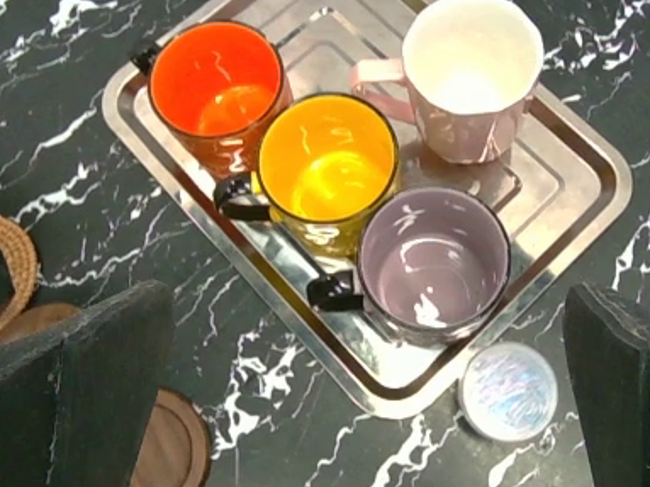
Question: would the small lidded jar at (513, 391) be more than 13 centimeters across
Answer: nope

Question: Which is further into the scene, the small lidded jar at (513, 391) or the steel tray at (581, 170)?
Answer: steel tray

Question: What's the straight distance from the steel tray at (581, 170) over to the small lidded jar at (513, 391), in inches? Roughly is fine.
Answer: 7

